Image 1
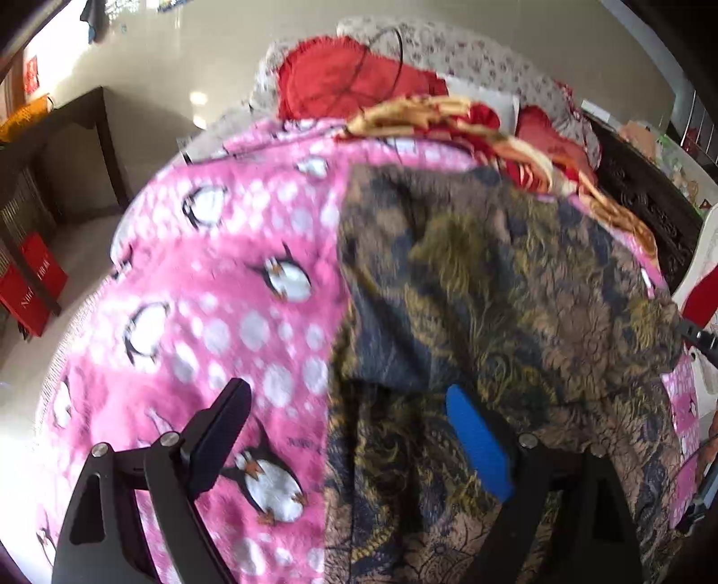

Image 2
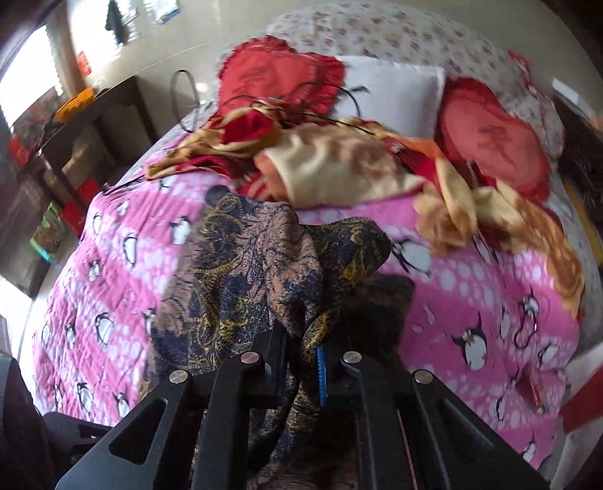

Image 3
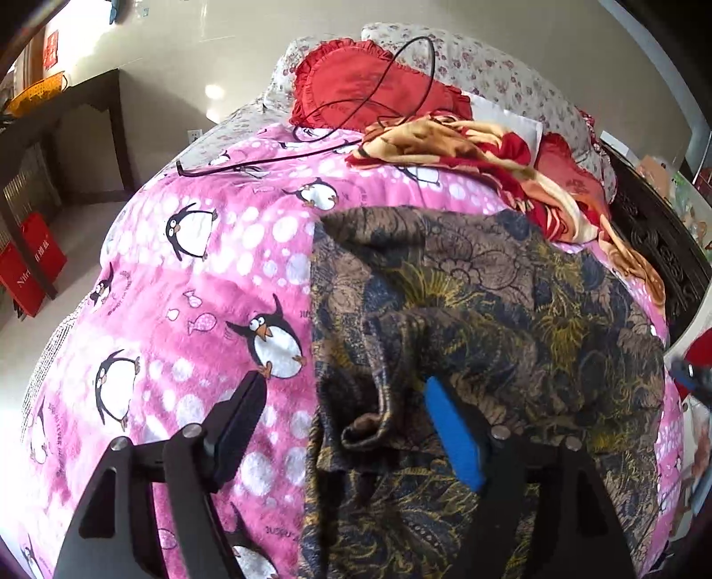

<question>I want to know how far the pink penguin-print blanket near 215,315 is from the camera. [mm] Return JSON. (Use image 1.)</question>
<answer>{"answer_mm": 163}</answer>
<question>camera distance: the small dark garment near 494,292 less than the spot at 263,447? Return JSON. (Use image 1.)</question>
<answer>{"answer": false}</answer>
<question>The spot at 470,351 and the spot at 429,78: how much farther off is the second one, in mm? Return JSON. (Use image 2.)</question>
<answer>{"answer_mm": 247}</answer>
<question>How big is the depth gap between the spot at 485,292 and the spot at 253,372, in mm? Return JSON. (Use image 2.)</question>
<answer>{"answer_mm": 120}</answer>
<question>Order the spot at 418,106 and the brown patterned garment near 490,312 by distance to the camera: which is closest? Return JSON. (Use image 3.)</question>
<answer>{"answer": "brown patterned garment near 490,312"}</answer>
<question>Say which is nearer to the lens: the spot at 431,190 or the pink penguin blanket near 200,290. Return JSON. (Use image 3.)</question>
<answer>{"answer": "pink penguin blanket near 200,290"}</answer>
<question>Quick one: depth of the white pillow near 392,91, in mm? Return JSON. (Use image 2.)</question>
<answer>{"answer_mm": 447}</answer>
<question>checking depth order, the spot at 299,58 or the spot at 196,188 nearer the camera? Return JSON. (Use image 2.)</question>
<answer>{"answer": "spot at 196,188"}</answer>
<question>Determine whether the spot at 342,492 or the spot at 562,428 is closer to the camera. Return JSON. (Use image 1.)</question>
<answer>{"answer": "spot at 342,492"}</answer>
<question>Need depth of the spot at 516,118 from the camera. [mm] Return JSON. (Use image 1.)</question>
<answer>{"answer_mm": 585}</answer>
